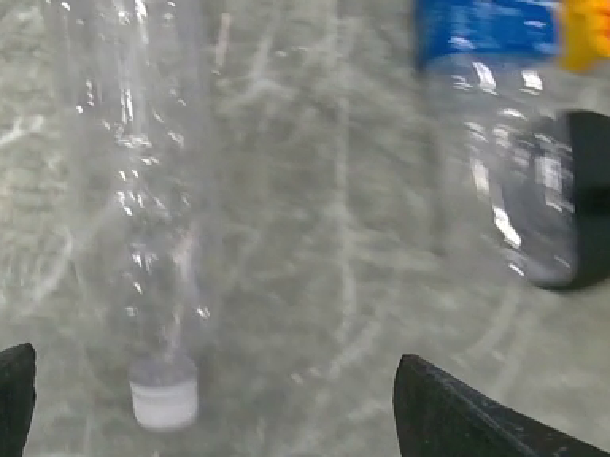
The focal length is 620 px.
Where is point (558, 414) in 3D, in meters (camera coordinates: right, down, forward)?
(0.160, 0.119, 0.401)

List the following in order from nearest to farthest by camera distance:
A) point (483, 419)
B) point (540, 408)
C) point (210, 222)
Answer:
point (483, 419)
point (210, 222)
point (540, 408)

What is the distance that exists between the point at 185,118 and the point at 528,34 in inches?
6.77

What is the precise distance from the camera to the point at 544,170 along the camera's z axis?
0.346 meters

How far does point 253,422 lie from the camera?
12.46 inches

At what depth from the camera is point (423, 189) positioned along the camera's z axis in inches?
14.15

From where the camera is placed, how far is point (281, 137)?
1.065ft

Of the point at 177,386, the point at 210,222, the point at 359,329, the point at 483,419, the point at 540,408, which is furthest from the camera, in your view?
the point at 540,408

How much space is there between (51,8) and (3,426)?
0.218 meters

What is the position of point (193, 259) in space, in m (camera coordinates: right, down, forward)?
(-0.055, 0.015, 0.304)

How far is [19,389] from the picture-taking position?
0.427ft

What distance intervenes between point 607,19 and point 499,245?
13.7 cm

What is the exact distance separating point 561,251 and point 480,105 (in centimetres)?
8.9

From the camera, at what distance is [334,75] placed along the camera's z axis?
1.105 ft

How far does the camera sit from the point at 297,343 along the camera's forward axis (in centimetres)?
32.7

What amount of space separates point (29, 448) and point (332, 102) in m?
0.230

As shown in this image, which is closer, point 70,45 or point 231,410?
point 70,45

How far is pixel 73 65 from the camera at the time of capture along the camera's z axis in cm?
28.3

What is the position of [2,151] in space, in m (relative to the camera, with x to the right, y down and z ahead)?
(-0.135, -0.035, 0.269)

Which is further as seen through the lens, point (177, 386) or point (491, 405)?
point (177, 386)

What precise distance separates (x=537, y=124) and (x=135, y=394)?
0.822 ft

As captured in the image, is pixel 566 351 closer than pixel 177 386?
No

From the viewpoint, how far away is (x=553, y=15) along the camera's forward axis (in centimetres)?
33.0
